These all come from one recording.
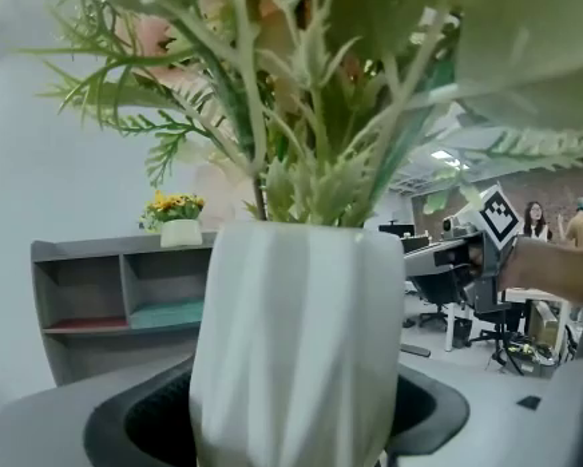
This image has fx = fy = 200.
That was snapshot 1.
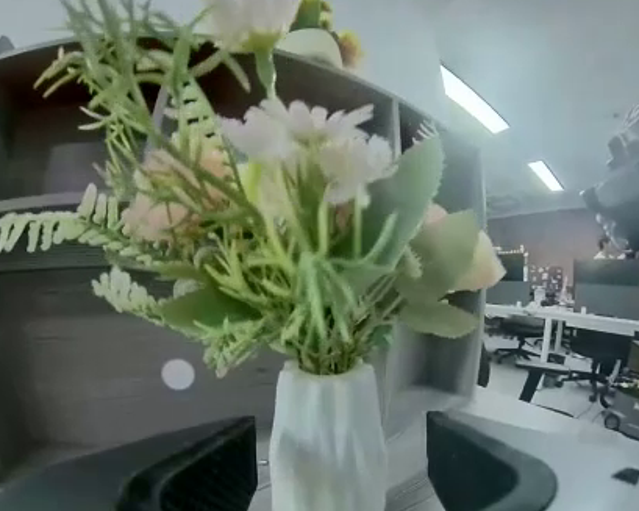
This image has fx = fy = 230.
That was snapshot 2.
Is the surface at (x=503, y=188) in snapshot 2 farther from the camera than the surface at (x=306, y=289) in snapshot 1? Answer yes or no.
Yes
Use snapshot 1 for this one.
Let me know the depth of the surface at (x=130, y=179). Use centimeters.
55.3
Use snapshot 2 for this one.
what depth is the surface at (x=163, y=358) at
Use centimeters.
27.2
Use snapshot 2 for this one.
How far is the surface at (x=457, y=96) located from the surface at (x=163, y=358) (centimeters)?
228.3
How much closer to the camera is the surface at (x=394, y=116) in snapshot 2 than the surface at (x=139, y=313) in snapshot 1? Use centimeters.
7.4
